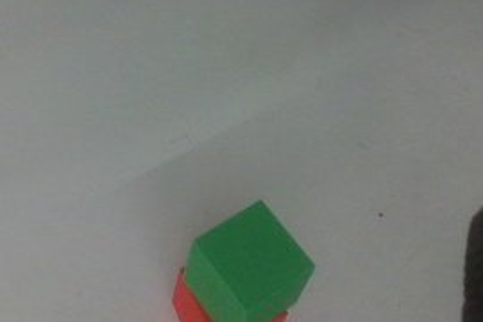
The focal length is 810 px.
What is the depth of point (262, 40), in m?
0.708
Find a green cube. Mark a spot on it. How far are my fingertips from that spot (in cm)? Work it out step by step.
Where the fingertips would meet: pixel (234, 272), depth ≈ 11.9 cm
Green cube: pixel (249, 267), depth ≈ 43.6 cm
Ahead = object depth - fingertip depth = 43.6 - 11.9 = 31.7 cm
Right of the fingertips ≈ 1.8 cm
Down from the fingertips ≈ 7.4 cm
Straight-line distance = √(ahead² + right² + down²) = √(31.7² + 1.8² + 7.4²) = 32.6 cm
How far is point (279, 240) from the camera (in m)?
0.447
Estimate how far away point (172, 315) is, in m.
0.539
